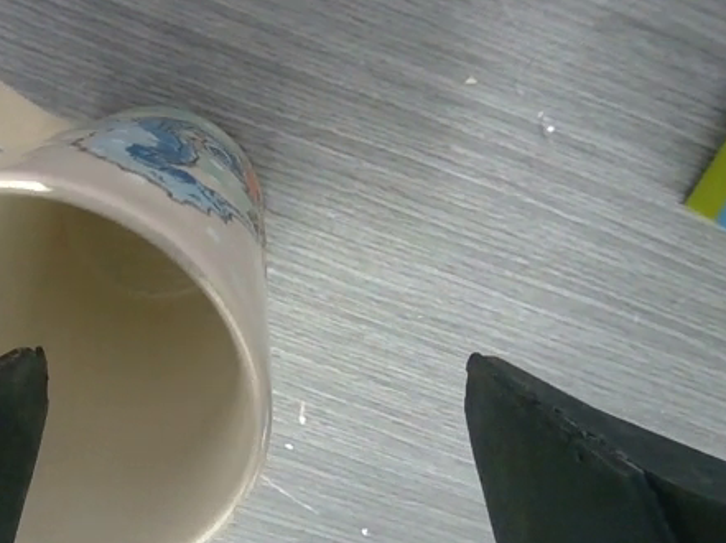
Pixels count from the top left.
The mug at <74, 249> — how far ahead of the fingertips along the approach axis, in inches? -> Roughly 3.4in ahead of the tips.
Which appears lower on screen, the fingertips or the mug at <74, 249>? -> The fingertips are lower in the picture.
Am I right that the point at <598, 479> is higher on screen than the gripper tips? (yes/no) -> No.
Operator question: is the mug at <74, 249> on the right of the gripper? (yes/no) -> No.
